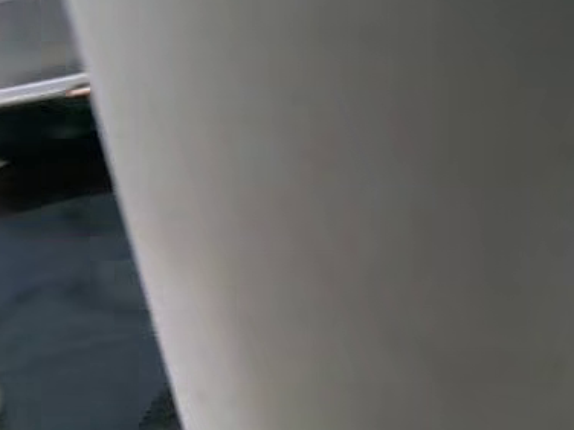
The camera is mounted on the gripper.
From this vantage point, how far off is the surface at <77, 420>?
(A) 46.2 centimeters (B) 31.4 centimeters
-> B
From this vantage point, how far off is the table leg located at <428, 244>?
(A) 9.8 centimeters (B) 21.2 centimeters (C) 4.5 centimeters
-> C
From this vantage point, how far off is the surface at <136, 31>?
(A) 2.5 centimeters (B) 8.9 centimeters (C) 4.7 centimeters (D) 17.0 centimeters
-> C
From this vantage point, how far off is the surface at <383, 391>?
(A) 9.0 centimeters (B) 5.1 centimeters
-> B
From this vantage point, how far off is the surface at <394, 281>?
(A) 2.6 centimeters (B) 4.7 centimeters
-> B
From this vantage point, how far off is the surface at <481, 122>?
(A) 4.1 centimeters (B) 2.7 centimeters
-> A
